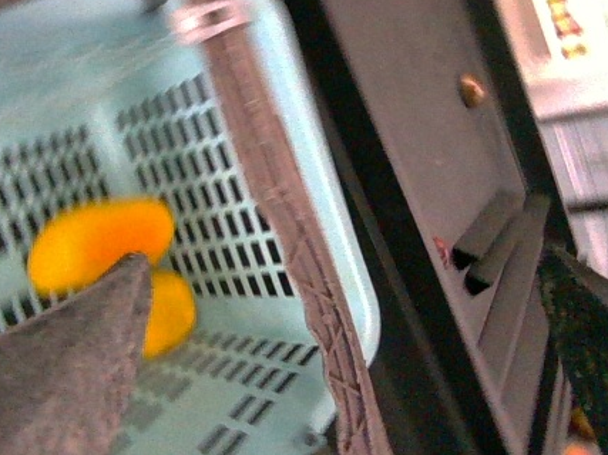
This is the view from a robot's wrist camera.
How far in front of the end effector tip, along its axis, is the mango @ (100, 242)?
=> about 24.4 cm
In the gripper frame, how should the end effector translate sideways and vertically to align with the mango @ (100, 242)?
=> 14.2 cm to the left / 19.8 cm down
